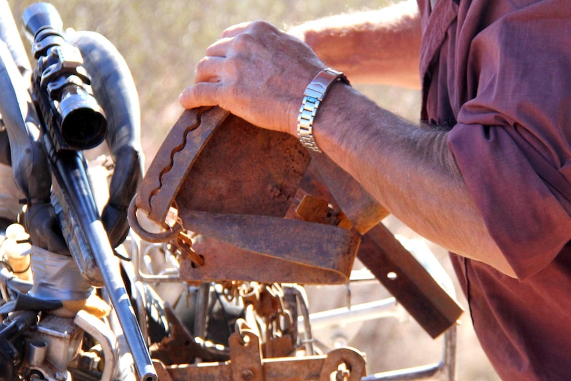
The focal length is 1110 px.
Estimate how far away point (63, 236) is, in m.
0.88
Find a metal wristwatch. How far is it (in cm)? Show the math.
Location: (314, 103)
Edges: (301, 143), (329, 67)
Size in pixels = sqrt((329 - 301)^2 + (143 - 67)^2) = 81 px
Actual size: about 6.2 cm
Distance from the camera = focal length * actual size / size in pixels = 1110 * 6.2 / 81 = 85.0 cm
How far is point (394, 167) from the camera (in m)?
0.82
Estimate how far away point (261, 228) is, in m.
0.87
